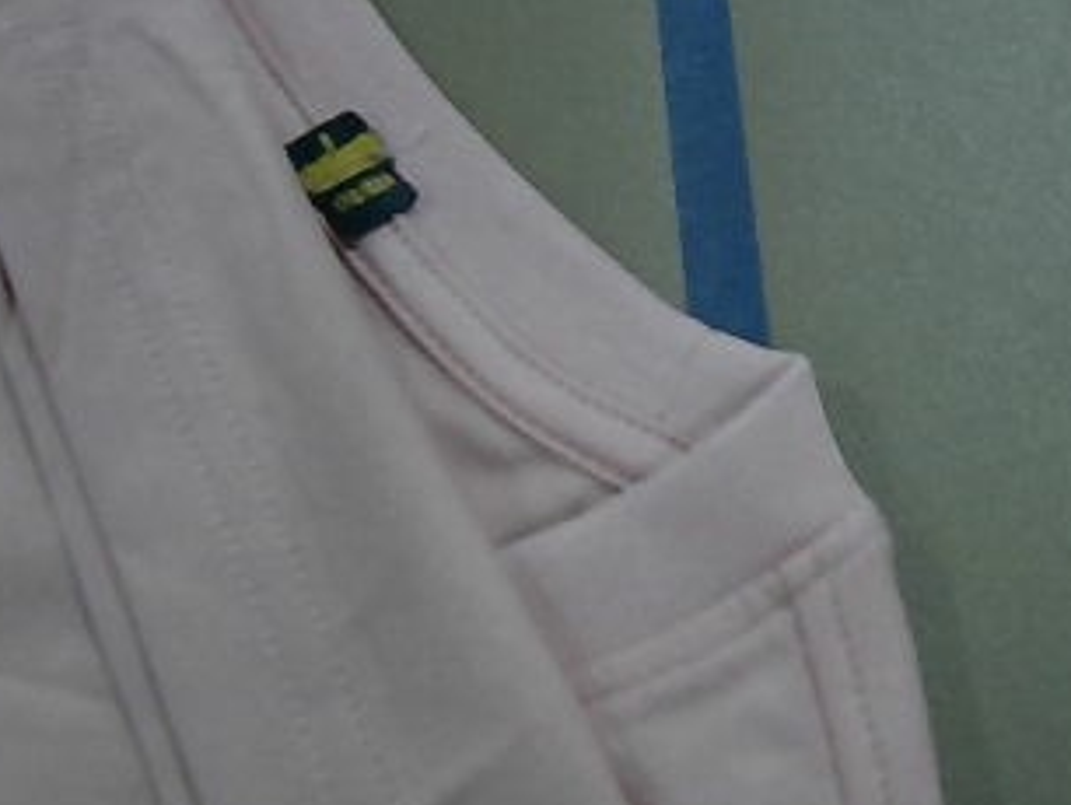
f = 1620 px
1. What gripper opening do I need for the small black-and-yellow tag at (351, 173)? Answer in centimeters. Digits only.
1.2
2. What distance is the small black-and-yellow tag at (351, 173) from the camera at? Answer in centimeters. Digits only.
21.3
